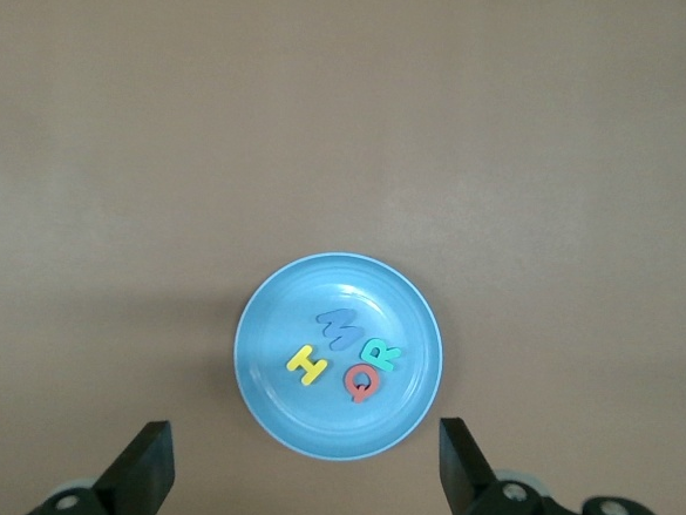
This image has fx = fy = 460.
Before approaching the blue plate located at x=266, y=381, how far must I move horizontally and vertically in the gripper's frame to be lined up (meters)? It's 0.056 m to the left and 0.094 m down.
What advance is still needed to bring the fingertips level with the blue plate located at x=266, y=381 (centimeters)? 27.7 cm forward.
